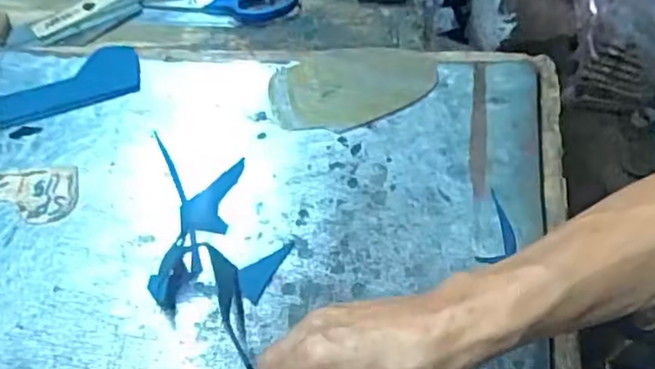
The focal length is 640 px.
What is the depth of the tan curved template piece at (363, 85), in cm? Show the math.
Edges: (267, 89), (432, 89)
Physical size ≈ 14.5 cm
Size in the image = 432 - 267 = 165 px
Depth = focal length · physical size / size in the image = 640 · 14.5 / 165 = 56.2 cm
